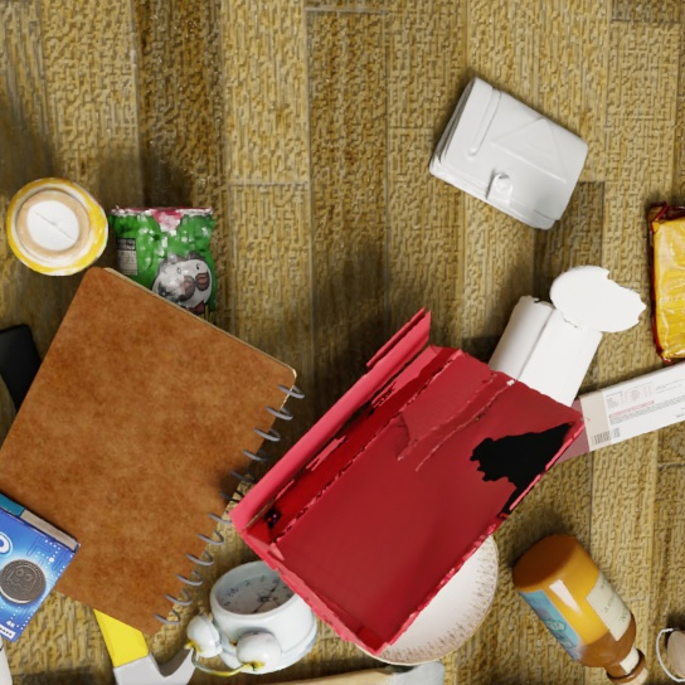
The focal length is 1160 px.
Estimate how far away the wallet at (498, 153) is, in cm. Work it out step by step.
Endpoints: (448, 121), (574, 188)
True size ≈ 11.2 cm
Size in pixels = √((574 − 448)² + (188 − 121)²) = 143 px
Depth = focal length × true size ÷ size in pixels = 1160 × 11.2 ÷ 143 = 90.9 cm
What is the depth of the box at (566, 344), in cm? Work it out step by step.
Endpoints: (607, 269), (516, 380)
True size ≈ 11.2 cm
Size in pixels = √((607 − 516)² + (380 − 269)²) = 144 px
Depth = focal length × true size ÷ size in pixels = 1160 × 11.2 ÷ 144 = 90.2 cm
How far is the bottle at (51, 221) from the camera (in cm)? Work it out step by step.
Endpoints: (5, 227), (108, 227)
True size ≈ 7.0 cm
Size in pixels = 108 − 5 = 103 px
Depth = focal length × true size ÷ size in pixels = 1160 × 7.0 ÷ 103 = 78.8 cm
